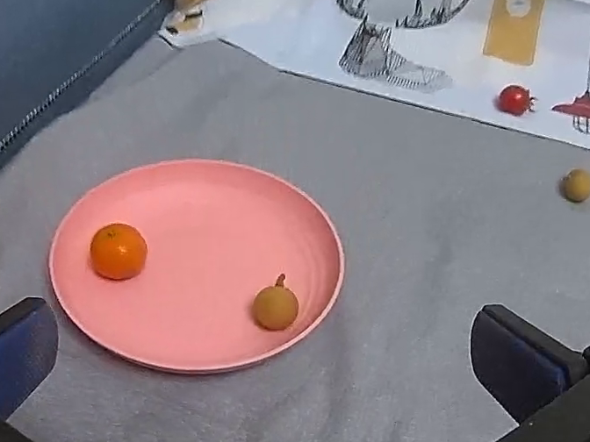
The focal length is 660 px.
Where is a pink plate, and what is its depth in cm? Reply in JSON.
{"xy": [197, 277], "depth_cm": 44.5}
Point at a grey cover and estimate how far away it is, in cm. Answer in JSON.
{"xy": [430, 268], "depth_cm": 47.0}
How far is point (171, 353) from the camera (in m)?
0.393
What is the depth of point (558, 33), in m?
0.714
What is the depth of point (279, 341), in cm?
40.1
